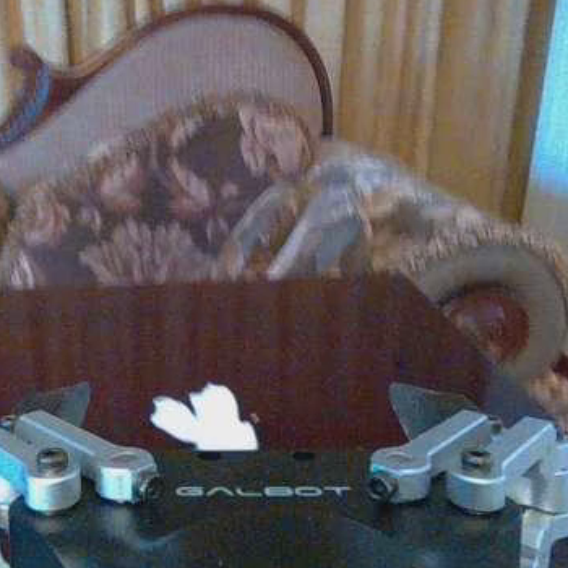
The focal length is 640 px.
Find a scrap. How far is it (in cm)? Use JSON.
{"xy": [205, 417], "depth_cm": 37.2}
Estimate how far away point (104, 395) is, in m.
0.409
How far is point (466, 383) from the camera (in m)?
0.430
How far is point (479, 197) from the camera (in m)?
2.480
